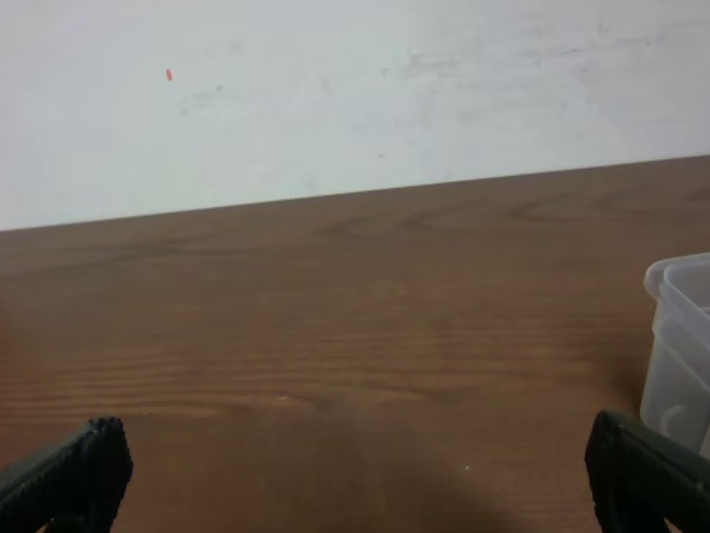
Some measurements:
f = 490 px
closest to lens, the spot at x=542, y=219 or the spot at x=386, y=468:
the spot at x=386, y=468
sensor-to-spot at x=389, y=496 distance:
26.4cm
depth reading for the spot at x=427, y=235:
50.8cm
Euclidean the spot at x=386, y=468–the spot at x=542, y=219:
33.6cm
